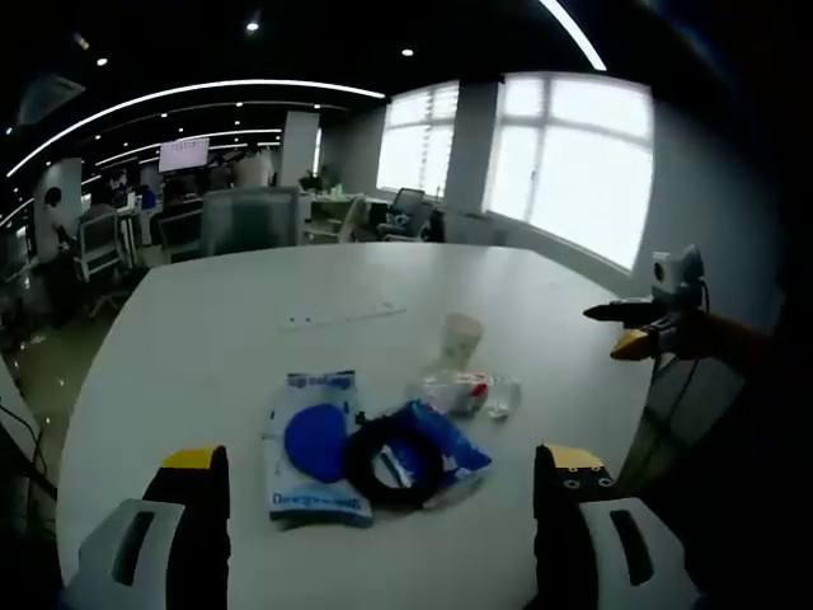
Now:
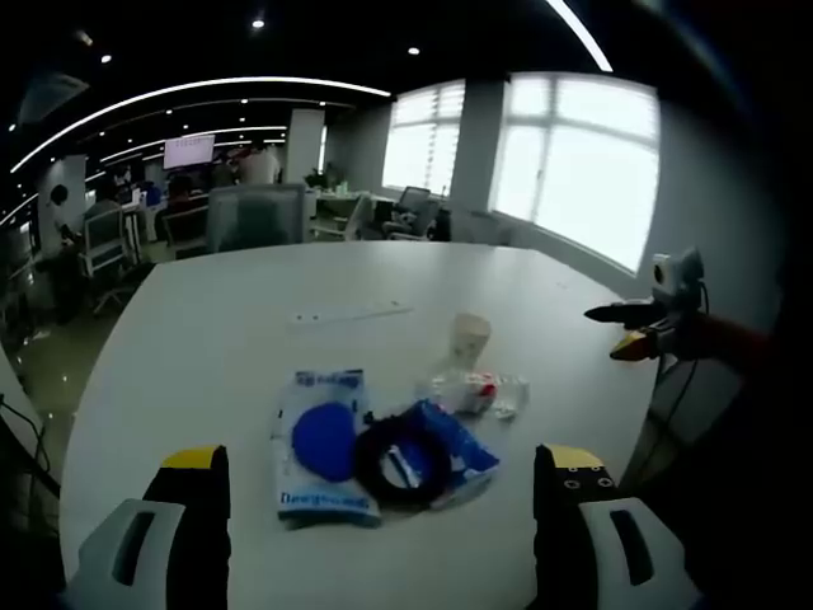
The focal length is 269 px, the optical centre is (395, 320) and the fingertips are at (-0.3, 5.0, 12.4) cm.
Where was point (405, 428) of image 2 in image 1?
[397, 429]
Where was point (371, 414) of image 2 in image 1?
[363, 415]
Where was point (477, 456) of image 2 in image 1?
[469, 456]
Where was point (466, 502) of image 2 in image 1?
[459, 502]
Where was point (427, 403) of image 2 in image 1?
[418, 403]
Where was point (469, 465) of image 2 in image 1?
[461, 465]
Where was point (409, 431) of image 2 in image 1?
[401, 431]
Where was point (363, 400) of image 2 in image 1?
[355, 401]
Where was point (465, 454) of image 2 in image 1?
[457, 454]
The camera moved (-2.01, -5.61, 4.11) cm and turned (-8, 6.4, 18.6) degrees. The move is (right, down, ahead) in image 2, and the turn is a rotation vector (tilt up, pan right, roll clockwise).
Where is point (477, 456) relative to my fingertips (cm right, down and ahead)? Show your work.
In image 1: (469, 456)
Lens distortion: too large to triangulate
Depth ≈ 27.5 cm
Right of the camera ≈ 9.6 cm
Down from the camera ≈ 15.9 cm
From the fingertips = (right, down, depth) − fingertips = (9.6, 15.9, 27.5) − (-0.3, 5.0, 12.4) = (9.9, 10.9, 15.1) cm
Between the fingers? no
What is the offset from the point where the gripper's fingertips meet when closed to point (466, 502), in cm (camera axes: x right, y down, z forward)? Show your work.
In image 1: (459, 502)
Lens distortion: too large to triangulate
Depth ≈ 24.2 cm
Right of the camera ≈ 8.0 cm
Down from the camera ≈ 20.3 cm
From the fingertips = (right, down, depth) − fingertips = (8.0, 20.3, 24.2) − (-0.3, 5.0, 12.4) = (8.3, 15.3, 11.8) cm
Between the fingers? no
